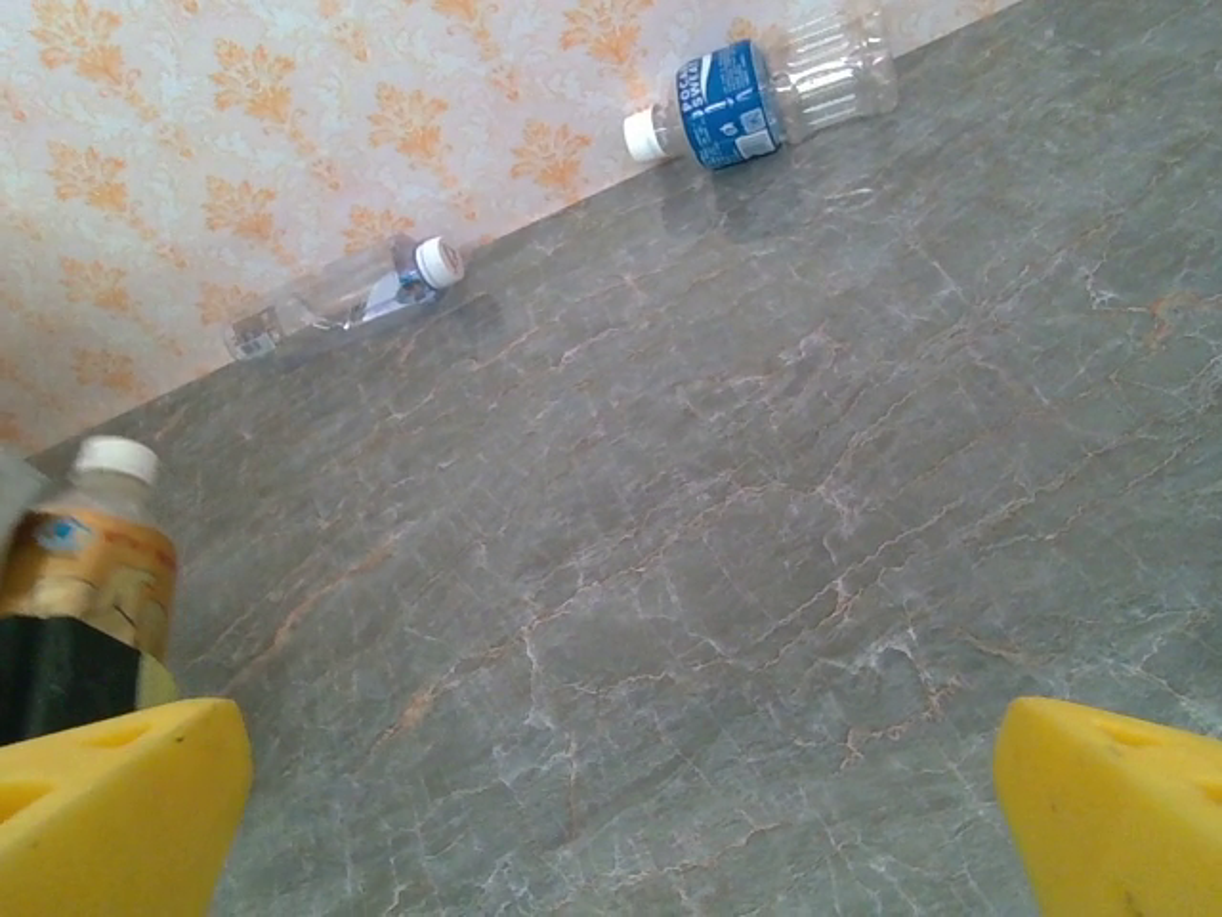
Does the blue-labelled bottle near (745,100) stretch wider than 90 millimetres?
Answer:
No
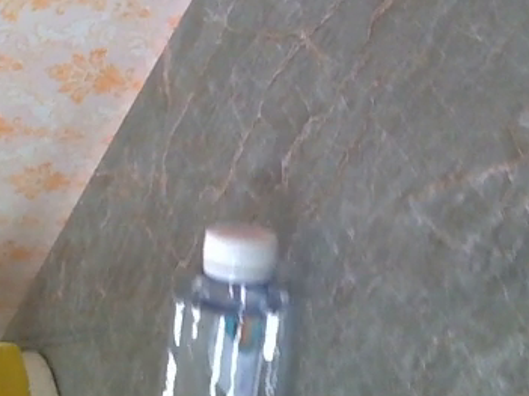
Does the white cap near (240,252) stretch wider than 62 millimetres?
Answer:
No
